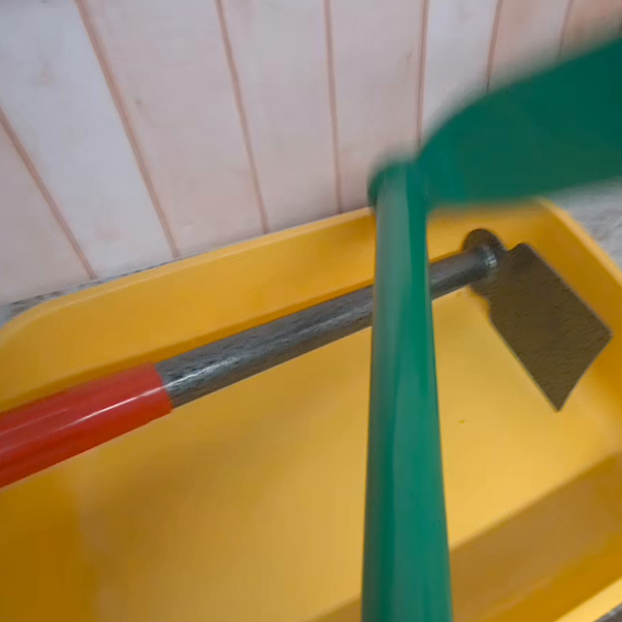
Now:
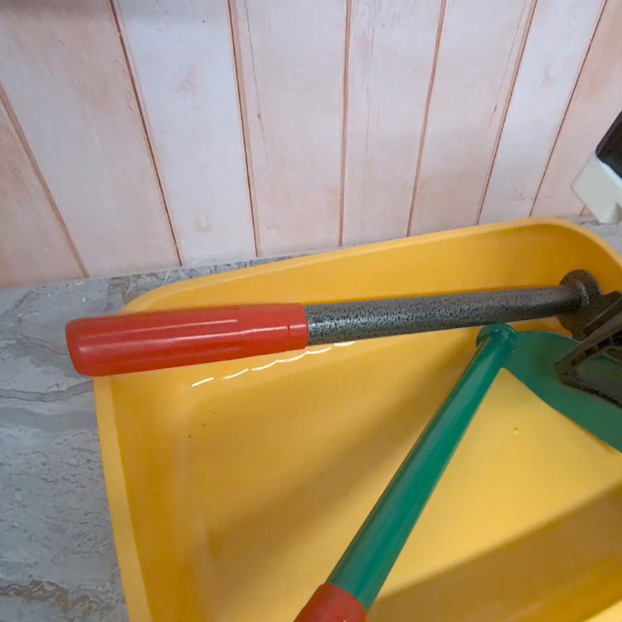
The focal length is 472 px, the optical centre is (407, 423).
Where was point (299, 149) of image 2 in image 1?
[193, 134]
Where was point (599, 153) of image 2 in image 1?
moved
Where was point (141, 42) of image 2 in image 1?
out of view
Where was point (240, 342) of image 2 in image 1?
moved
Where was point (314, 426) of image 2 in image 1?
[235, 436]
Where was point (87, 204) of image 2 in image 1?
out of view
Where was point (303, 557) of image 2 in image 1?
[226, 582]
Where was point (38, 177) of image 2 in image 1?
out of view
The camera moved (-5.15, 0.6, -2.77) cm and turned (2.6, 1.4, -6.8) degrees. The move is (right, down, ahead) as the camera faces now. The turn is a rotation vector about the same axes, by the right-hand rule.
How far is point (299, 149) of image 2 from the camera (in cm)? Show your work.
Match in image 1: (193, 134)
Lens distortion: small, but non-square pixels can throw off triangulation
Depth by eye ~ 36.3 cm
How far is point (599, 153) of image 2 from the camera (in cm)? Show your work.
Match in image 1: it moved, so can't triangulate
Depth by eye ~ 20.6 cm
